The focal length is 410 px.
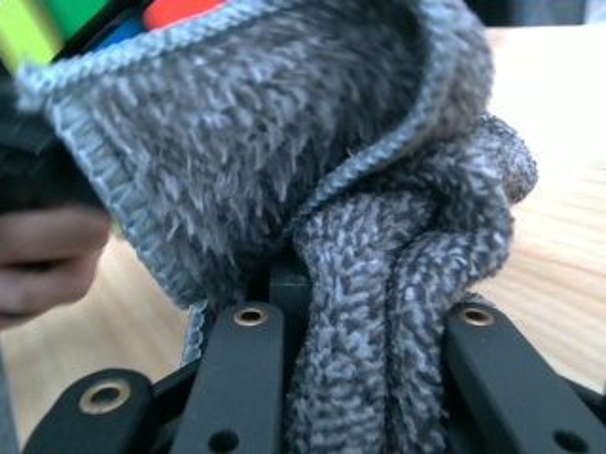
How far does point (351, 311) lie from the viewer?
0.07 meters

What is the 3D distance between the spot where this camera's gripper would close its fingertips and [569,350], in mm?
127

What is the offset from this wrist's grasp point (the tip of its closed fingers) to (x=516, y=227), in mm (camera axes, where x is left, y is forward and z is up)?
(-112, 122, 6)

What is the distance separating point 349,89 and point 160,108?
40 mm

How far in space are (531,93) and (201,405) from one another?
388 millimetres

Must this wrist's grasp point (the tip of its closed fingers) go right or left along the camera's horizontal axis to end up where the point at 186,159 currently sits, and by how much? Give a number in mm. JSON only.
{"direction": "left", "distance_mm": 35}

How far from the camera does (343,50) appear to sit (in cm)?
8.5

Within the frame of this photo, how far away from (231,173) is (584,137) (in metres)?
0.29

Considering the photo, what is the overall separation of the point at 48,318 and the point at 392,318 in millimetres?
302

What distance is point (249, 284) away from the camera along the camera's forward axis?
88mm

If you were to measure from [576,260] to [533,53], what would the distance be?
0.966 feet

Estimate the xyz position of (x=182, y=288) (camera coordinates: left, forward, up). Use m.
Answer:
(0.029, 0.098, -0.015)

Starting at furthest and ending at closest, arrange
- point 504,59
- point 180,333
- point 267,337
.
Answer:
1. point 504,59
2. point 180,333
3. point 267,337

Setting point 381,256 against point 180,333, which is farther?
point 180,333

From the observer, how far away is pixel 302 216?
0.263 ft

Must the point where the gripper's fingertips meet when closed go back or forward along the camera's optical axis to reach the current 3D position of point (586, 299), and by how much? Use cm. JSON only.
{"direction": "forward", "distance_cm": 7.5}

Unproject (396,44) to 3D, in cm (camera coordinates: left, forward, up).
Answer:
(-1.9, 8.4, 3.7)

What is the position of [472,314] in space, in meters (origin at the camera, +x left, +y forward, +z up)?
(-0.031, 0.075, -0.016)

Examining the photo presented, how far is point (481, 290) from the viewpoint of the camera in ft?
0.68

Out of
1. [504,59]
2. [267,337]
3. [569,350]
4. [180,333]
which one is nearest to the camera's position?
[267,337]

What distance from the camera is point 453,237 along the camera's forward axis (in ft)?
0.25

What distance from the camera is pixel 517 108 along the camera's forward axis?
0.34m

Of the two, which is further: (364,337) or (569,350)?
(569,350)

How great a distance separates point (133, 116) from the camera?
0.08 m

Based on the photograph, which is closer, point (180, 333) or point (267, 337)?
point (267, 337)

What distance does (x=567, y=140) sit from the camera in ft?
0.93

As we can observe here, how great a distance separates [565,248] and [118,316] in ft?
0.89
